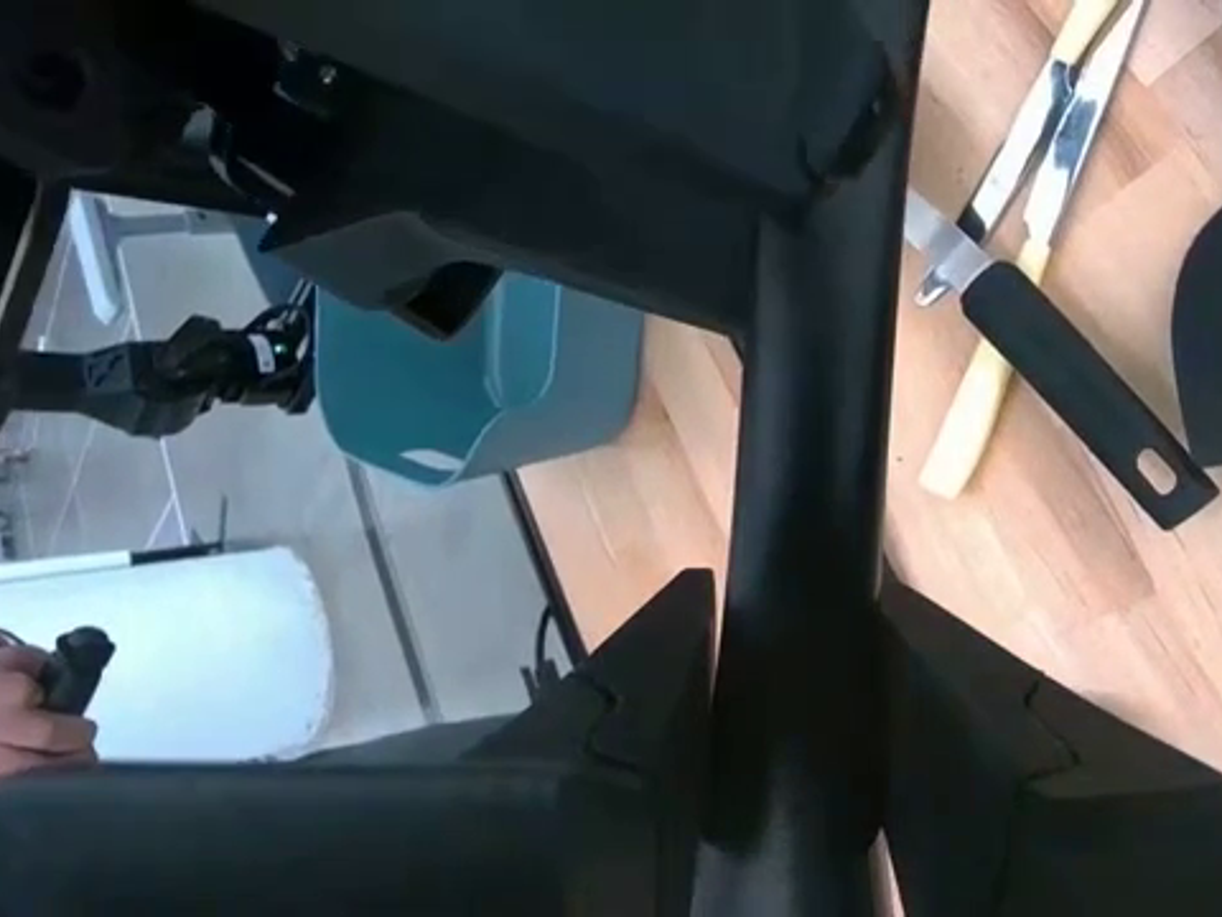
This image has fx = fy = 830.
The span of the black handle near (1034, 334) from edge to edge is 2.3 centimeters.
By my estimate, the black handle near (1034, 334) is 31.0 centimeters from the camera.
The span of the black handle near (1034, 334) along its longest direction is 11.6 centimeters.
